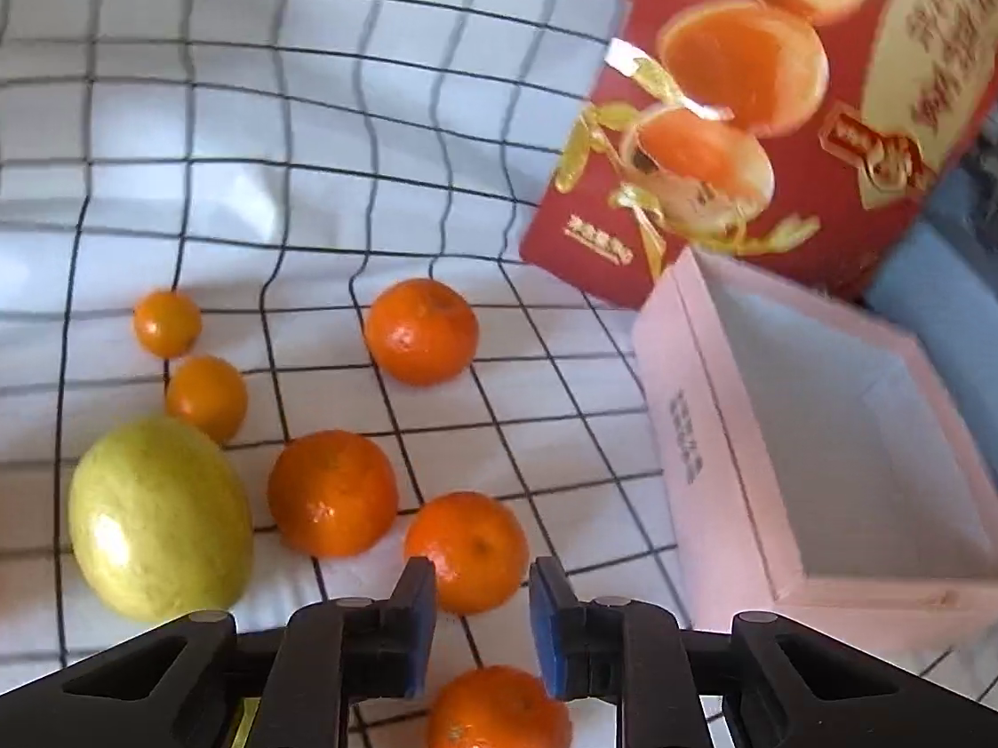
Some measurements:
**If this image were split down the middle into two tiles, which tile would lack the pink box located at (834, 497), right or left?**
left

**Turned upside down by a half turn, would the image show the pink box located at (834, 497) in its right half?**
no

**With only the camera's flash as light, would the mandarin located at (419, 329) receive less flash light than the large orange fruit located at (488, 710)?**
yes

